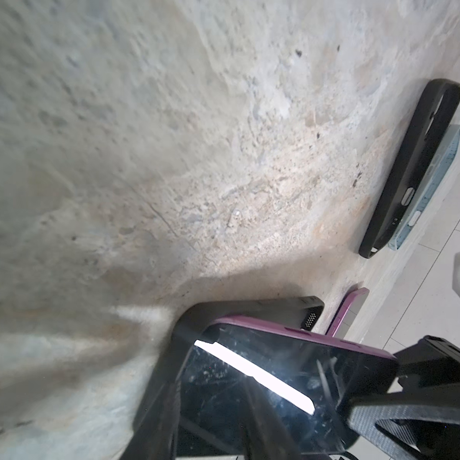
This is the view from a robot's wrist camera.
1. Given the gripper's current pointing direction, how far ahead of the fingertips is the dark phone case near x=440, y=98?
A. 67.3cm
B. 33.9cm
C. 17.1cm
C
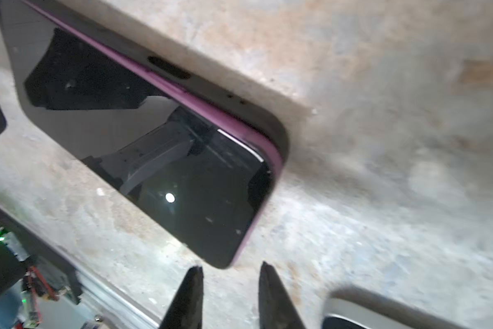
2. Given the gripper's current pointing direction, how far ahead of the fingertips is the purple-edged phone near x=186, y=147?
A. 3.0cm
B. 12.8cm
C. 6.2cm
A
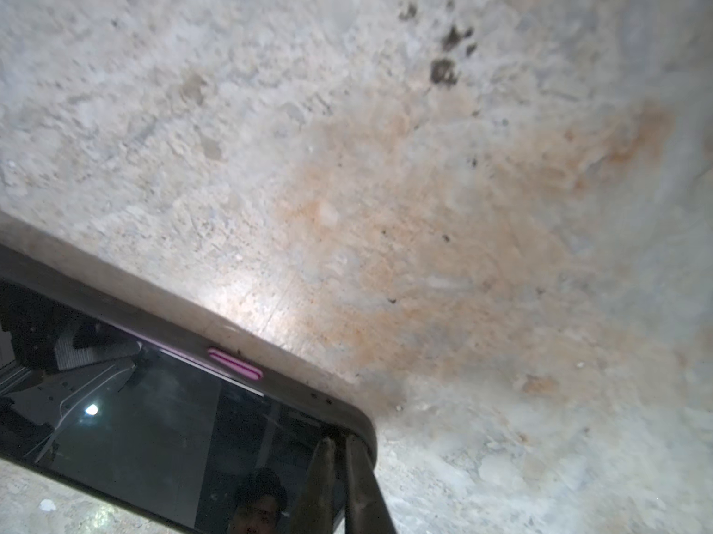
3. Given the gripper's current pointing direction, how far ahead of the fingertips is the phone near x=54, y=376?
1.5cm
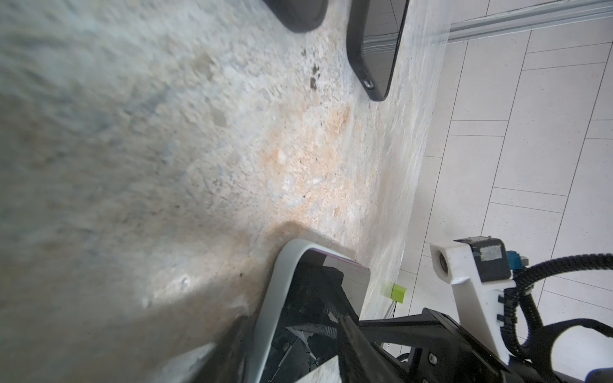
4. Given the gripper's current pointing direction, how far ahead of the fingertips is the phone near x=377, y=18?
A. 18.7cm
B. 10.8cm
B
